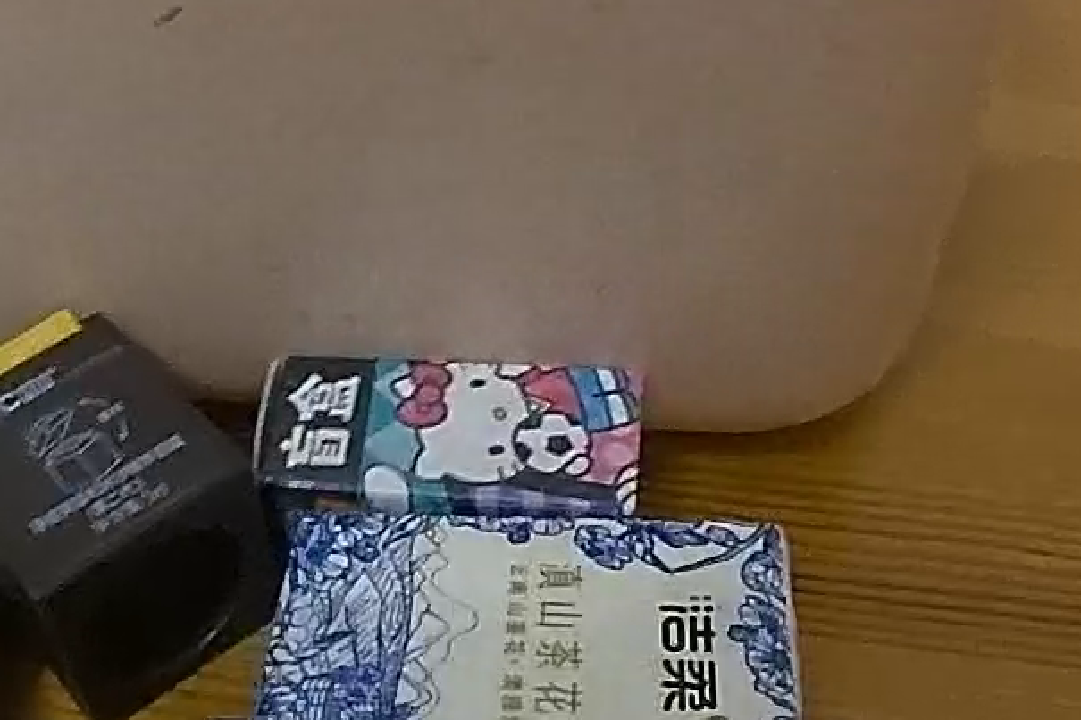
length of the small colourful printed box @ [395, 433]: 51 millimetres
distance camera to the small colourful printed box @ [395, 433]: 175 millimetres
